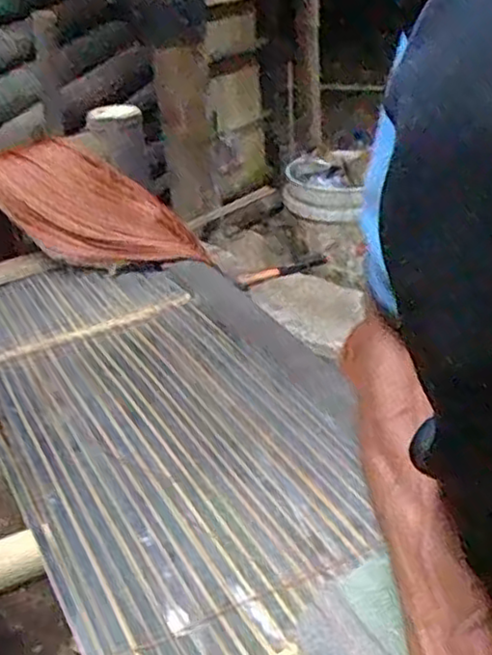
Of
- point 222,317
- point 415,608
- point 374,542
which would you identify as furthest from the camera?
point 222,317

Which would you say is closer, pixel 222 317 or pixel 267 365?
pixel 267 365

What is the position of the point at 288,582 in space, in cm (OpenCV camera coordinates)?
(3.0, 18.0, 48.6)

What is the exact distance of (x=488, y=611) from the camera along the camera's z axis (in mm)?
298

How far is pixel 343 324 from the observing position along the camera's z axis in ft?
4.36

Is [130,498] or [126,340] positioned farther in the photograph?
[126,340]

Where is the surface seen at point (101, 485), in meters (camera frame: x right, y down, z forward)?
(-0.119, 0.131, 0.573)

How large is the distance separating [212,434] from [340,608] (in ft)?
0.76

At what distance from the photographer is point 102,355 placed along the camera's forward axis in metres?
0.75

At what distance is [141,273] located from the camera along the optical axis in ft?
3.02

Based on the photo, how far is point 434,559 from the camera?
317 millimetres

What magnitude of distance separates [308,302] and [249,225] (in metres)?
0.50

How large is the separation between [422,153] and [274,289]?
1111 mm

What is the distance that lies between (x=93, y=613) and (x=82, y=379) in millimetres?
281

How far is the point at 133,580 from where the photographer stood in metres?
0.49

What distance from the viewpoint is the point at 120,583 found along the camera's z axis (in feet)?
1.61

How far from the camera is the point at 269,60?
8.834ft

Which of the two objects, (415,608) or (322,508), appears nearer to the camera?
(415,608)

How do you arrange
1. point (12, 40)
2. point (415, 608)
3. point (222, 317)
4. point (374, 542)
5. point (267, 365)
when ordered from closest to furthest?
point (415, 608), point (374, 542), point (267, 365), point (222, 317), point (12, 40)

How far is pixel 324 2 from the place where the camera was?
7.468ft

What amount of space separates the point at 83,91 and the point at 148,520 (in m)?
1.26

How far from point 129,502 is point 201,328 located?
0.28 m

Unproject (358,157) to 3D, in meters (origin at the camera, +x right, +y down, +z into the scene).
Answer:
(0.310, -0.467, 1.958)
